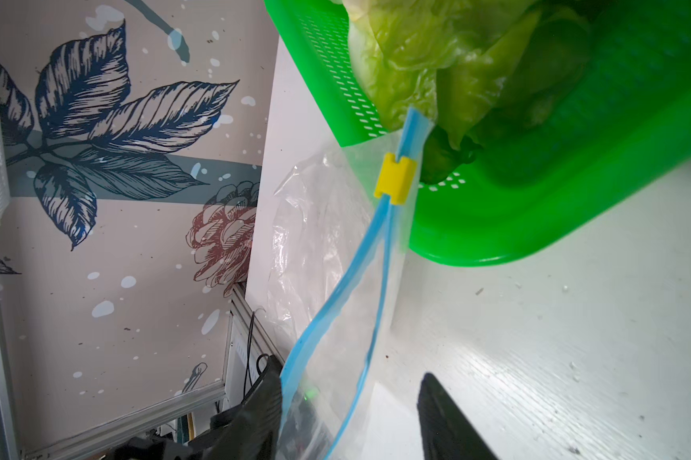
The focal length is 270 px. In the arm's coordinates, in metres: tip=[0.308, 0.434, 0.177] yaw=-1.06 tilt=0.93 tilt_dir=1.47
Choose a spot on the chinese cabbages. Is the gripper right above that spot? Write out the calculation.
Chinese cabbages: pixel (439, 60)
Spot straight below the gripper: (507, 307)
Offset right in the image ≈ 0.004 m
Offset up in the image ≈ 0.131 m
Image right, in the arm's axes = (cos(yaw), sin(yaw)) = (cos(-1.06), sin(-1.06)) = (0.489, -0.872)
Image up, in the arm's axes = (-sin(yaw), cos(yaw)) = (0.872, 0.489)
Move = offset right × image right + offset up × image up = 0.004 × (0.489, -0.872) + 0.131 × (0.872, 0.489) = (0.116, 0.061) m
Goal = tip + move = (0.308, 0.434) + (0.116, 0.061) = (0.424, 0.495) m
Length of the move = √(0.116² + 0.061²) = 0.131 m
Lined up (within 0.02 m)? 0.131 ≥ 0.02, so no
